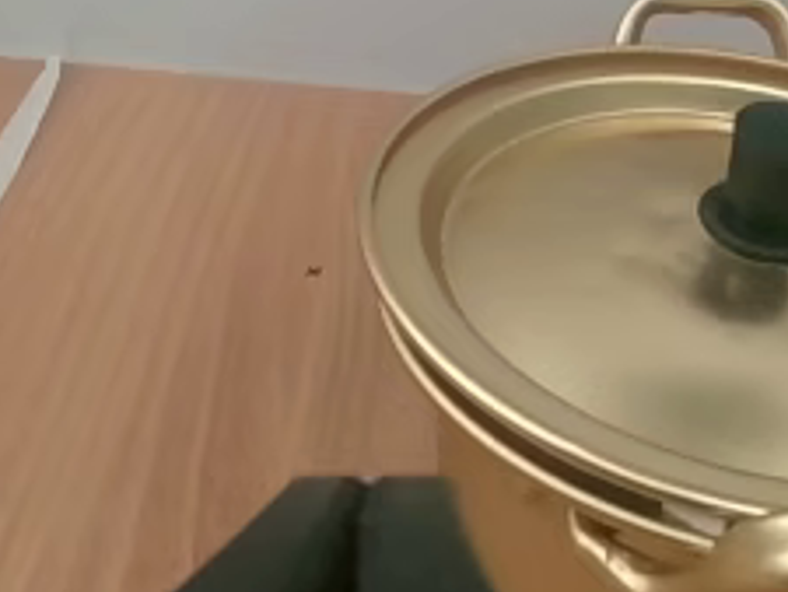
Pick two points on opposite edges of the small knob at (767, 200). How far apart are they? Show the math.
True size ≈ 3.3 cm
Edge pixels: (758, 261), (784, 102)
Size in the image = √((784 − 758)² + (261 − 102)²) = 161 px
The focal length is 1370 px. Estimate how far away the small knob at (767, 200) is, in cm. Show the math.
Distance from the camera = focal length × true size ÷ size in the image = 1370 × 3.3 ÷ 161 = 28.1 cm
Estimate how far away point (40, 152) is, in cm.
44.3
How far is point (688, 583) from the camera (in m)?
0.222
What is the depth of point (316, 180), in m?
0.443
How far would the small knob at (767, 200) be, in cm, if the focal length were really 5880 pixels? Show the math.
Distance from the camera = focal length × true size ÷ size in the image = 5880 × 3.3 ÷ 161 = 120.5 cm
